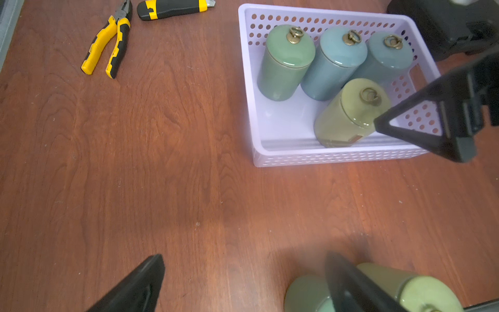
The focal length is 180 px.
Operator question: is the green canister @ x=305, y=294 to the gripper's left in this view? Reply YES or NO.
NO

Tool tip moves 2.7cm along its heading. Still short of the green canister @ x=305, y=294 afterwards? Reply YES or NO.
YES

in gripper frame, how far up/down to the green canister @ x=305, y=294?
down by 13.8cm

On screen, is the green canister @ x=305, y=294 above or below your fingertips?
below

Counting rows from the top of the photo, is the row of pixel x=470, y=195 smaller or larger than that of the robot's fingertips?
smaller

